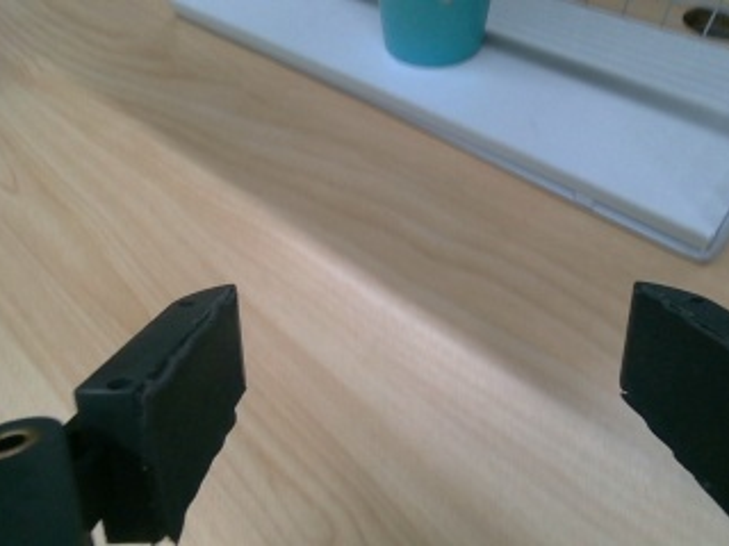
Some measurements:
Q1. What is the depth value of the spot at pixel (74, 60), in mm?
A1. about 354 mm

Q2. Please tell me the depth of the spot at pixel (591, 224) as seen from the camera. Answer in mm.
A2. about 229 mm

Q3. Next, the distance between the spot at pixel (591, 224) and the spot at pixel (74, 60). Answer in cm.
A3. about 35.7 cm

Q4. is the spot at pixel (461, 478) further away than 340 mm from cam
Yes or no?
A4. no

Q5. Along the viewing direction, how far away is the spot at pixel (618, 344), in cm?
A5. about 19.2 cm

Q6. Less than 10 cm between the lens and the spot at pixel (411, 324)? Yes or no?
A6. no

